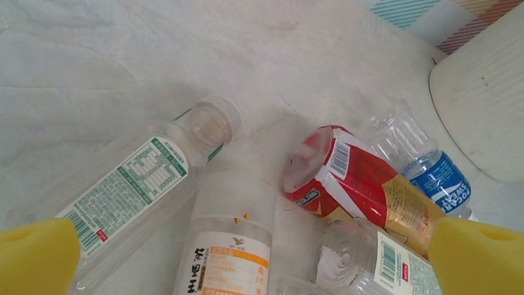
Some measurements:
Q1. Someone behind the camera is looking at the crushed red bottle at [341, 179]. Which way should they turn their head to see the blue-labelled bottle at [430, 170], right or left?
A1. right

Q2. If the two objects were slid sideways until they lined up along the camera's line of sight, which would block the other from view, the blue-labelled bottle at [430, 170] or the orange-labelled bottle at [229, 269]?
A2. the orange-labelled bottle

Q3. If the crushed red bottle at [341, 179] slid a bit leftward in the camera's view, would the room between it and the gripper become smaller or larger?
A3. smaller

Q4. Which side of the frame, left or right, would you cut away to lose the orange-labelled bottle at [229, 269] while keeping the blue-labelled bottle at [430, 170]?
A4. left

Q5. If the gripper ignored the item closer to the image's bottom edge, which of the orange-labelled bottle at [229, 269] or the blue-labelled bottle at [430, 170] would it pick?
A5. the blue-labelled bottle

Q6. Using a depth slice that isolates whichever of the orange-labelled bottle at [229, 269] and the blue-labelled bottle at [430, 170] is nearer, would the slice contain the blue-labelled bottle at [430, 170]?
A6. no

